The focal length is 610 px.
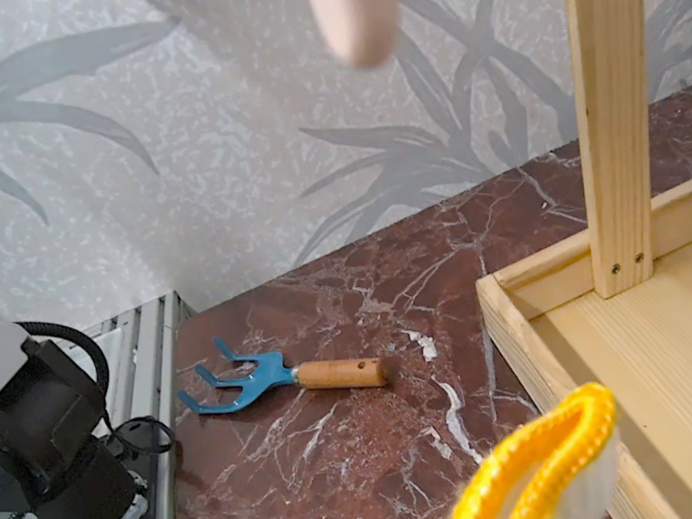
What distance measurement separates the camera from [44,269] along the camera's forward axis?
2.467 ft

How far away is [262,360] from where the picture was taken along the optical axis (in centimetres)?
58.8

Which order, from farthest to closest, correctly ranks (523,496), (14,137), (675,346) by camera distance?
(14,137) > (675,346) > (523,496)

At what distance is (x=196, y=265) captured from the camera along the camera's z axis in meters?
0.775

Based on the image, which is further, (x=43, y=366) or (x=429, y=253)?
(x=429, y=253)

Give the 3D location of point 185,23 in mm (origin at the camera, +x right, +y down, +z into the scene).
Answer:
(-148, -208, 675)

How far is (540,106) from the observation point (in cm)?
75.8

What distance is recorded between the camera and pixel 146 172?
28.53 inches

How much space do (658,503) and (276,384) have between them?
0.354m

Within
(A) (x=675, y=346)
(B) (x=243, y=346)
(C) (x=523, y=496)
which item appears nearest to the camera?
(C) (x=523, y=496)

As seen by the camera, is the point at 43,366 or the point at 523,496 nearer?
the point at 523,496

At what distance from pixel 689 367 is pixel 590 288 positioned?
0.114 meters

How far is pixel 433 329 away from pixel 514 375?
0.101 meters

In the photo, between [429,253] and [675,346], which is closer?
[675,346]

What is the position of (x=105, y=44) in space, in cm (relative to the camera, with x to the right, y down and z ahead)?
(-22.2, -18.5, 67.3)

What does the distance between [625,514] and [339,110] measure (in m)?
0.530

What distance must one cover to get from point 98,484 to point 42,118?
376mm

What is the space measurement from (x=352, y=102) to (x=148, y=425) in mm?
386

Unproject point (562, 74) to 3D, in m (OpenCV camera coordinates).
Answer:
(0.266, -0.204, 0.747)

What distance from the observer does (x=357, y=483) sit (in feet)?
1.445

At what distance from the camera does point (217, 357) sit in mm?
639

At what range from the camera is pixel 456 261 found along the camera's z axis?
616 millimetres

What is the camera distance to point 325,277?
68.4cm
